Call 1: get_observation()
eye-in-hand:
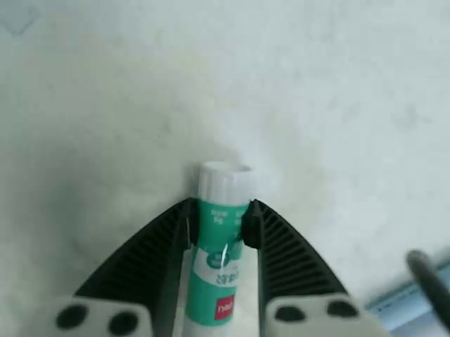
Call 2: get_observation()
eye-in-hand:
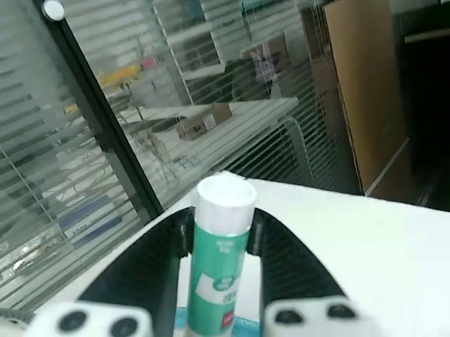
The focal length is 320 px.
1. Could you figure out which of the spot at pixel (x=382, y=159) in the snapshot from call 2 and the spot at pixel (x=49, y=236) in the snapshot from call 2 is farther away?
the spot at pixel (x=382, y=159) in the snapshot from call 2
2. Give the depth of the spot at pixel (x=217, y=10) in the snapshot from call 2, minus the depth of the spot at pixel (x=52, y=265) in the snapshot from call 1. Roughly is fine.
67 centimetres
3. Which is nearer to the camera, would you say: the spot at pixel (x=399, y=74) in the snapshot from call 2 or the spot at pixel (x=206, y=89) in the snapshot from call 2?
the spot at pixel (x=206, y=89) in the snapshot from call 2
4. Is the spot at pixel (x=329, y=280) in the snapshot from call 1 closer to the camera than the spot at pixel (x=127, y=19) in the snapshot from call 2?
yes
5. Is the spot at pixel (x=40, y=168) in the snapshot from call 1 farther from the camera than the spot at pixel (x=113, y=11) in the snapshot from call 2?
no
